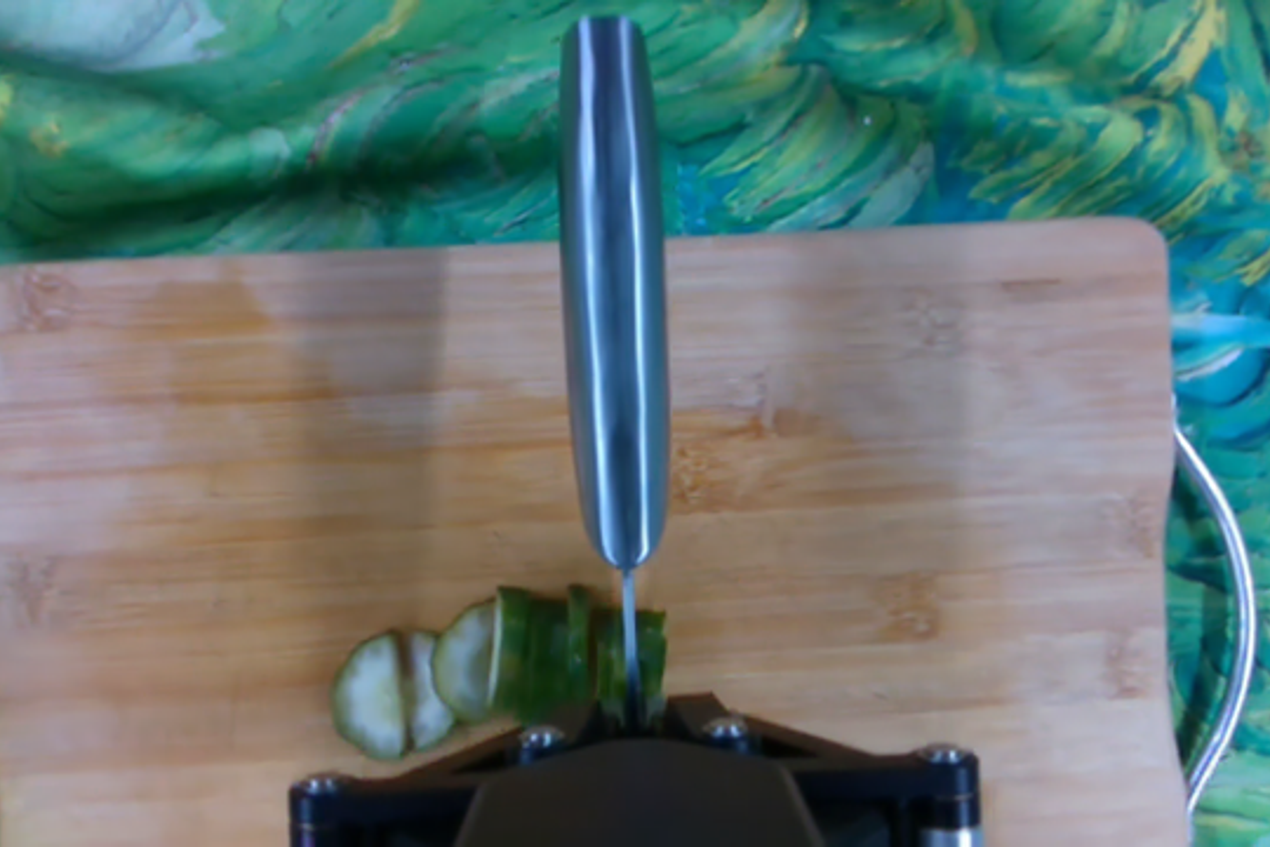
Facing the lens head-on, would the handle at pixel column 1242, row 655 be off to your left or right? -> left
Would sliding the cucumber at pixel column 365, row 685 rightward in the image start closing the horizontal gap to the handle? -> yes
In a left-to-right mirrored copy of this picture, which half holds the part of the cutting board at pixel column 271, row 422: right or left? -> right
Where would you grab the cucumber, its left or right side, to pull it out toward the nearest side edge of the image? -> left
